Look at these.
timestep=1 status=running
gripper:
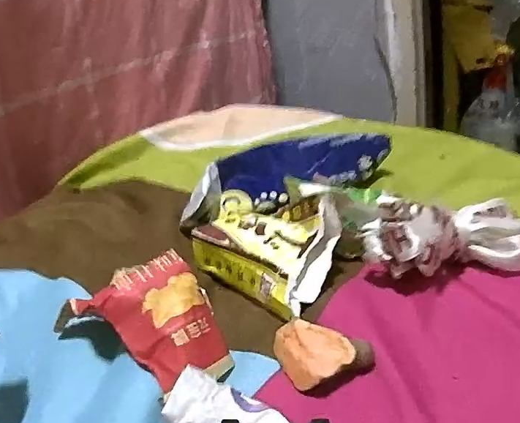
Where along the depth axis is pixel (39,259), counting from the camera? The depth is 258 millimeters.
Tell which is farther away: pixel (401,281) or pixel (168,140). pixel (168,140)
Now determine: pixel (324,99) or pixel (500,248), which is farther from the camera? That would be pixel (324,99).
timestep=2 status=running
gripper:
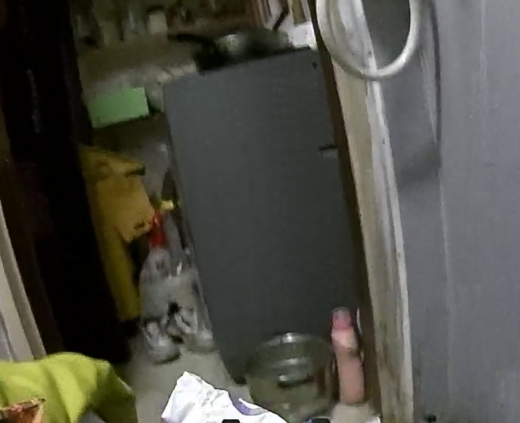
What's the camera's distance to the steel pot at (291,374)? Close to 978 millimeters.
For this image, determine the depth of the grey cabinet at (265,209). I'd say 1138 millimeters.
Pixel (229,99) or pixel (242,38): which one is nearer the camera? Going with pixel (229,99).
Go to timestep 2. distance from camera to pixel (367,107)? Approximately 762 millimeters.
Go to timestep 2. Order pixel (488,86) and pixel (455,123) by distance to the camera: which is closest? The nearer one is pixel (488,86).
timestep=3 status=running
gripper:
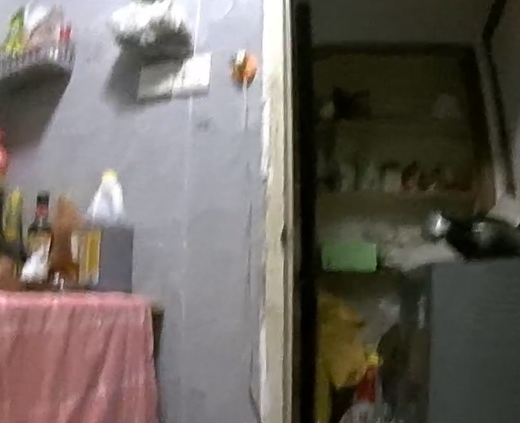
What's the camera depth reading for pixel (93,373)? That's 600 millimeters.
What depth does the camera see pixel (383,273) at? 1931 millimeters or so.
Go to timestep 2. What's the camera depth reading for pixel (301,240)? Roughly 1158 millimeters.
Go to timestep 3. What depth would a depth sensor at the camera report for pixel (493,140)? It's about 1935 millimeters away.
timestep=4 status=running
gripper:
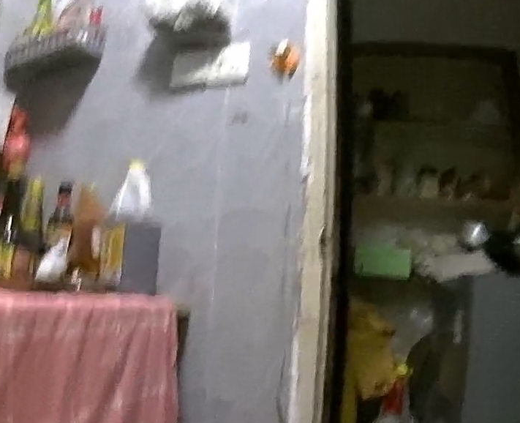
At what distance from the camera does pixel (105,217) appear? 818 millimeters from the camera.
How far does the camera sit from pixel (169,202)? Estimated at 880 millimeters.
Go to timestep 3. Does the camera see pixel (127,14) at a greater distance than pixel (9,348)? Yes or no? yes
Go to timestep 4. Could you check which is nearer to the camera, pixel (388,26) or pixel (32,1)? The closer one is pixel (32,1).
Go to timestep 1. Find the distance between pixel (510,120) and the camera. About 1426 millimeters from the camera.
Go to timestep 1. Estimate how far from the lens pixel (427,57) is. It's 772 millimeters away.
